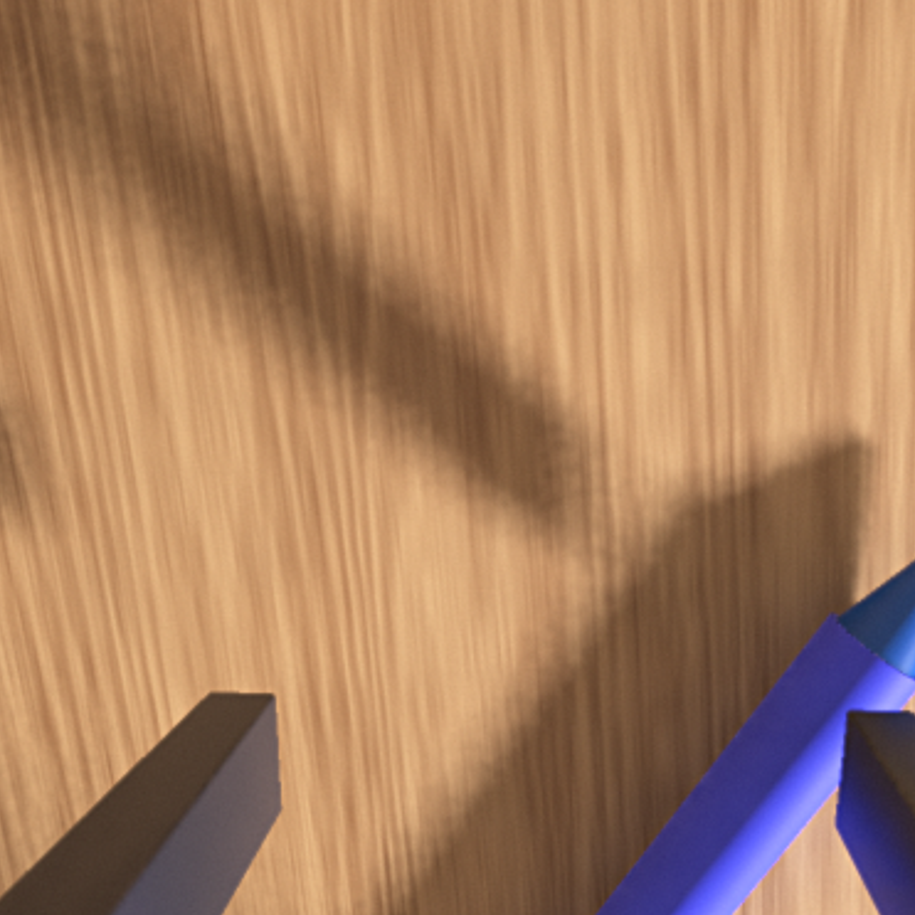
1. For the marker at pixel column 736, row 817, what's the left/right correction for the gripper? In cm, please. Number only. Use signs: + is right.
2.8
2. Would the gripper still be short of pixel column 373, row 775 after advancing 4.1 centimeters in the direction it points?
Nope.
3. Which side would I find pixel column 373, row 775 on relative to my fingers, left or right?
left
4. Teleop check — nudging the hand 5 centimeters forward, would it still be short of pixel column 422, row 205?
Nope.
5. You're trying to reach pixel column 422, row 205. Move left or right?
left
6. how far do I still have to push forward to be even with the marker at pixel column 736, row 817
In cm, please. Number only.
0.9
